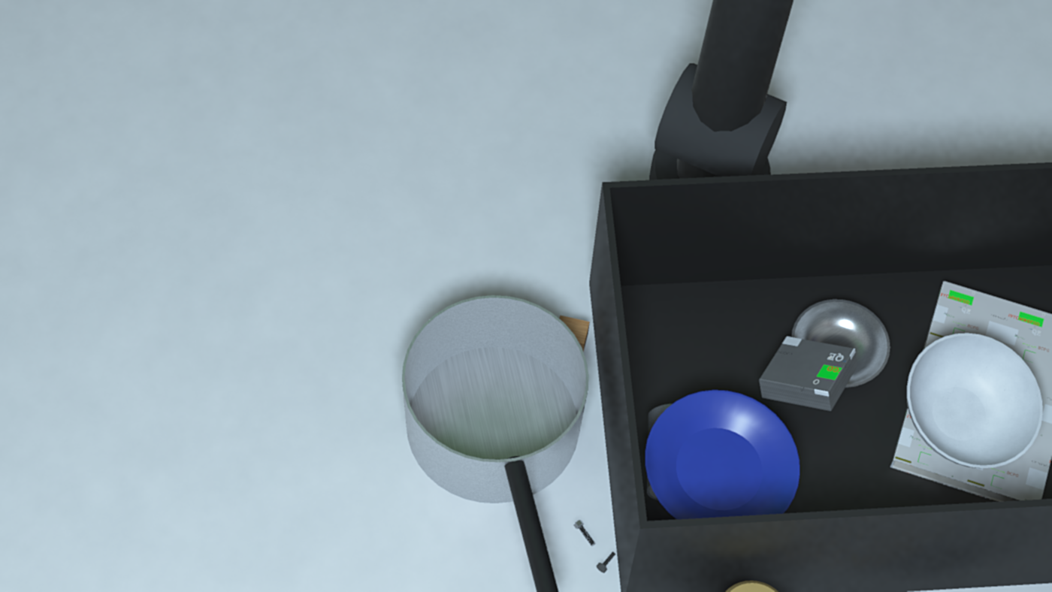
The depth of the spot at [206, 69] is 2.53 m.
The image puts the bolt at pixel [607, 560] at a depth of 2.22 m.
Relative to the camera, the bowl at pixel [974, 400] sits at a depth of 2.31 m.
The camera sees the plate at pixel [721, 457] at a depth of 2.21 m.
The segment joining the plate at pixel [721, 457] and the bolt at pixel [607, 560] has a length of 0.17 m.
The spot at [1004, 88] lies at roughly 2.56 m from the camera.
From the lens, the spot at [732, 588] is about 2.11 m away.
